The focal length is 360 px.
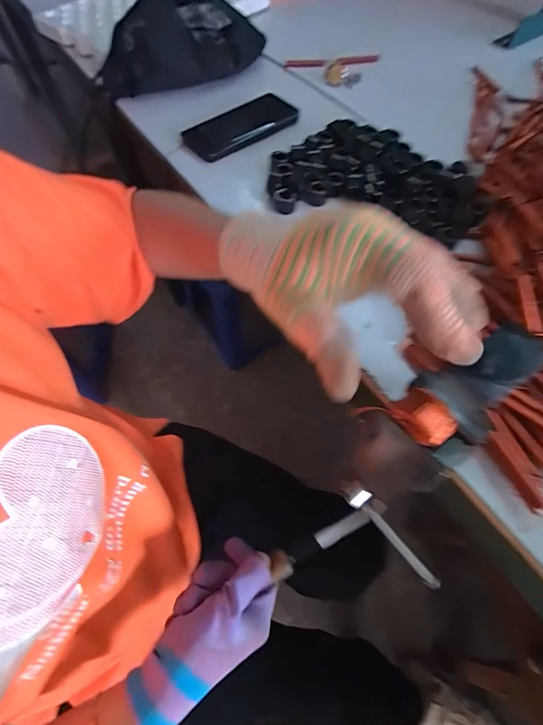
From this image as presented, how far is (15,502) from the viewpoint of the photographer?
0.188 meters

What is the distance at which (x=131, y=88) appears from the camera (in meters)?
0.605

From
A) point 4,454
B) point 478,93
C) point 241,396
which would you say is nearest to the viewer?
point 4,454

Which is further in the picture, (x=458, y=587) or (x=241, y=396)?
(x=241, y=396)

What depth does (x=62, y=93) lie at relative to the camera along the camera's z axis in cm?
167.1

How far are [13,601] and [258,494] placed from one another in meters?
0.337

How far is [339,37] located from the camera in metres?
0.749

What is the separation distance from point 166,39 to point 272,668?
966mm

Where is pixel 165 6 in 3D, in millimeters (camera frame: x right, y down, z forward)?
(-164, -543, 560)

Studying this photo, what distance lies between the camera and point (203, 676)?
0.846ft

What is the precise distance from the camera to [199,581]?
12.10 inches

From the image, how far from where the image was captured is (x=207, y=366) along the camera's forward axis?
3.755 ft

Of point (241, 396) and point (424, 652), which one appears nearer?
point (424, 652)

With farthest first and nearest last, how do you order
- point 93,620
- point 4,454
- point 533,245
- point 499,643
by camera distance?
point 499,643, point 533,245, point 93,620, point 4,454

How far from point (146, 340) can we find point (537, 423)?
1.074 m

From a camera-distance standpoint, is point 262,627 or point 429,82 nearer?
point 262,627

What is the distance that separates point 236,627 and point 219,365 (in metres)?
0.907

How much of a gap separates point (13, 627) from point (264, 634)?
7.34 inches

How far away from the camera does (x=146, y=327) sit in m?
1.162

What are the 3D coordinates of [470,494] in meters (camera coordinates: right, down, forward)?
(0.153, 0.102, 0.271)

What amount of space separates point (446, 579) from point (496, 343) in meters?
0.774

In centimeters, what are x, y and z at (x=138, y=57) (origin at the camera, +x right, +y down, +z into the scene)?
(-22.2, -50.4, 60.4)

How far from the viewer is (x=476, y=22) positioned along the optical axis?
0.694 m
